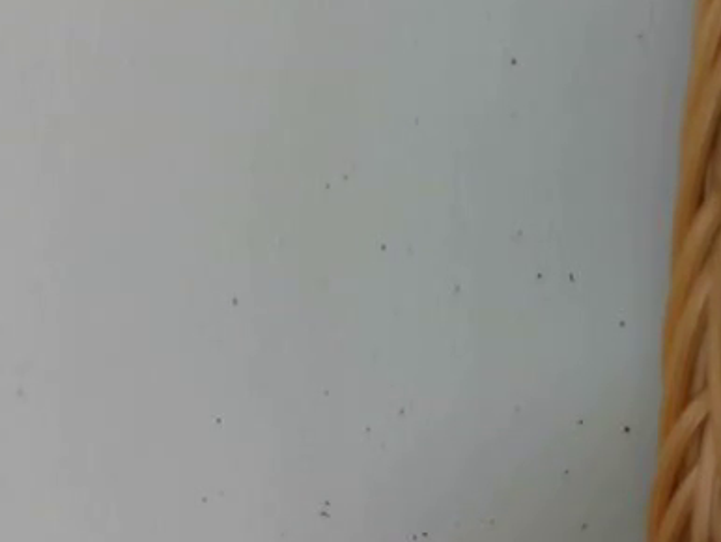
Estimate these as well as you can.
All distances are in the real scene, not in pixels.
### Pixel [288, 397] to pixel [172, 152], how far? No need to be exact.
0.04 metres

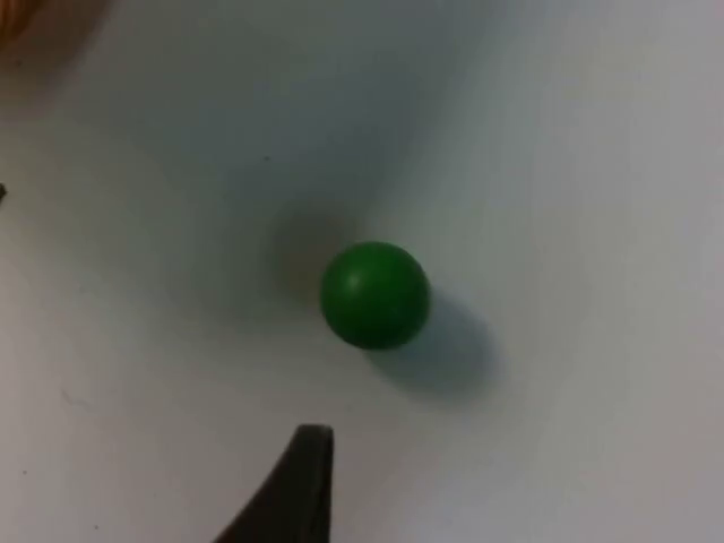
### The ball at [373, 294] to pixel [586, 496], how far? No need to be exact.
0.12 metres

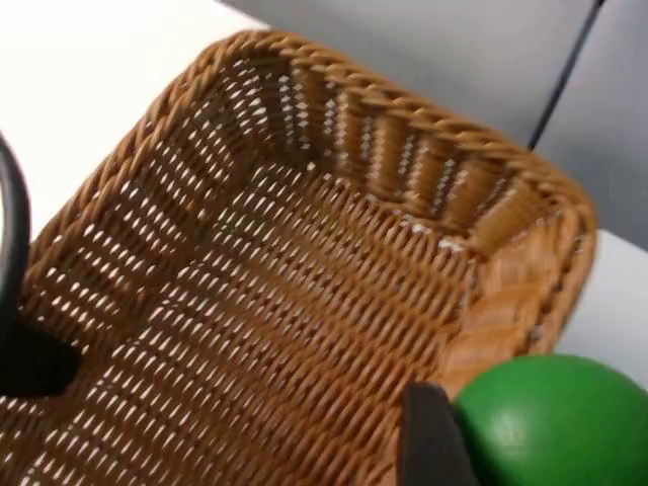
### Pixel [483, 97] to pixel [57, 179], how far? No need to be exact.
0.30 metres

